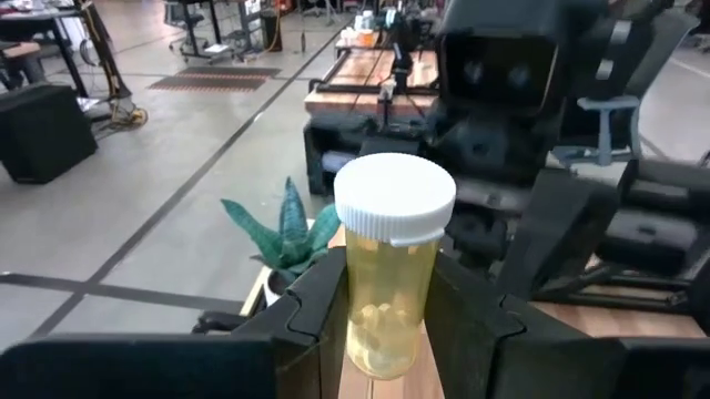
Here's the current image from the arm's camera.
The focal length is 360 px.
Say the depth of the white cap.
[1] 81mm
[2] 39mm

[1]

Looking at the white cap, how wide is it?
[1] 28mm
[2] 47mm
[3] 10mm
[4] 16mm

[1]

